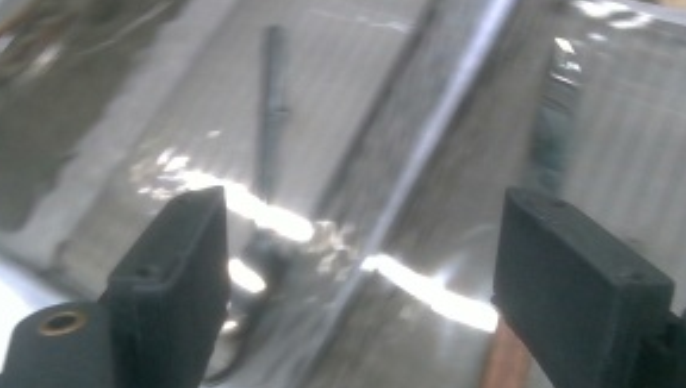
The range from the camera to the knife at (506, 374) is 207 mm.
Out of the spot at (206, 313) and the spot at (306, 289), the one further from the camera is the spot at (306, 289).
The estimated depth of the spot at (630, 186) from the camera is 237 mm.
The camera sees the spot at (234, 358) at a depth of 231 mm.
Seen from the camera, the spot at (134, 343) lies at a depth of 67 mm.
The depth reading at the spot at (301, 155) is 270 mm.
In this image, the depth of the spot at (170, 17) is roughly 328 mm.
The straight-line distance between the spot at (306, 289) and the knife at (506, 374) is 91 mm.
